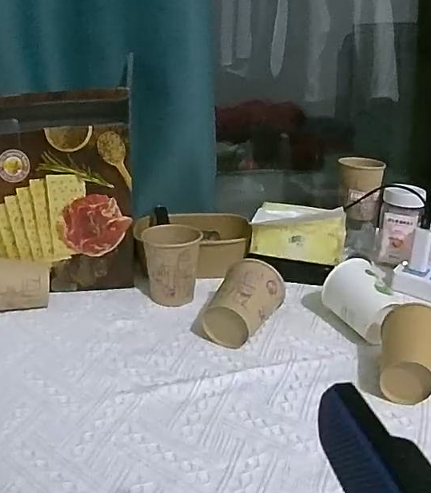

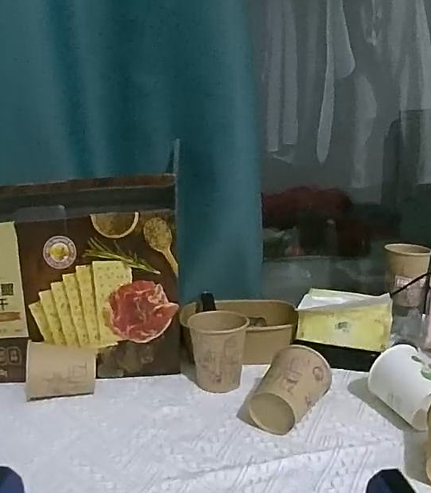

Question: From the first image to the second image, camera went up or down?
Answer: Up

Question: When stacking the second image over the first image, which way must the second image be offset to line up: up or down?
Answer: Up

